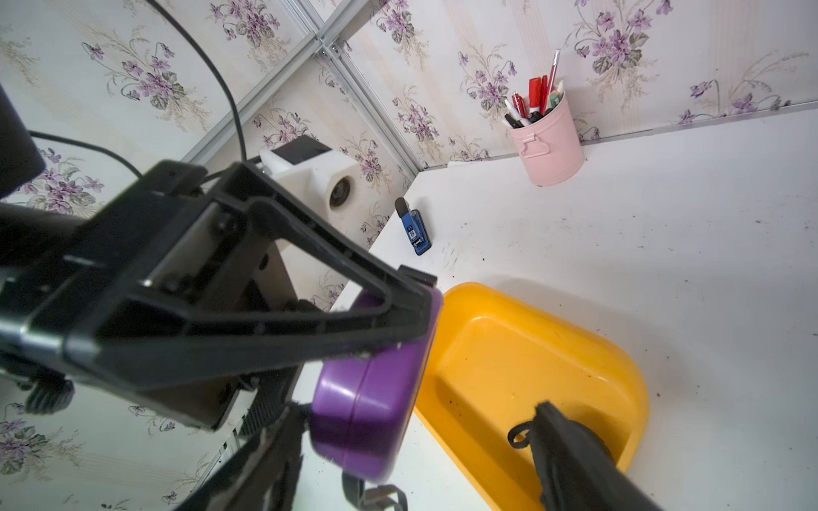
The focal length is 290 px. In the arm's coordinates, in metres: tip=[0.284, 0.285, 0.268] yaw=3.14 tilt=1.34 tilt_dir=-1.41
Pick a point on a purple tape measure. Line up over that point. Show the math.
Purple tape measure: pixel (367, 415)
Where the gripper would land: (413, 417)
Offset right in the picture ~ -0.008 m
Offset up in the picture ~ -0.001 m
Picture right, in the arm's axes = (cos(yaw), sin(yaw)) = (cos(3.14), sin(3.14)) = (-1.000, 0.002)
Picture up, in the arm's axes = (-sin(yaw), cos(yaw)) = (-0.002, -1.000)
Move = offset right * picture right + offset up * picture up = -0.008 * (-1.000, 0.002) + (-0.001) * (-0.002, -1.000) = (0.008, 0.001) m
Goal = tip + move = (0.284, 0.285) + (0.008, 0.001) = (0.292, 0.286) m
Length of the move = sqrt(0.008**2 + 0.001**2) = 0.008 m
Lined up to begin with (within 0.02 m)? 0.008 < 0.02, so yes
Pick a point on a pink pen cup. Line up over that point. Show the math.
Pink pen cup: pixel (548, 146)
Where the gripper would land: (413, 417)
Offset right in the picture ~ 0.120 m
Offset up in the picture ~ 0.391 m
Picture right, in the arm's axes = (cos(yaw), sin(yaw)) = (cos(3.14), sin(3.14)) = (-1.000, 0.002)
Picture up, in the arm's axes = (-sin(yaw), cos(yaw)) = (-0.002, -1.000)
Move = offset right * picture right + offset up * picture up = 0.120 * (-1.000, 0.002) + 0.391 * (-0.002, -1.000) = (-0.121, -0.391) m
Goal = tip + move = (0.284, 0.285) + (-0.121, -0.391) = (0.163, -0.106) m
Length of the move = sqrt((-0.121)**2 + (-0.391)**2) = 0.409 m
Lined up to begin with (within 0.02 m)? 0.409 >= 0.02, so no
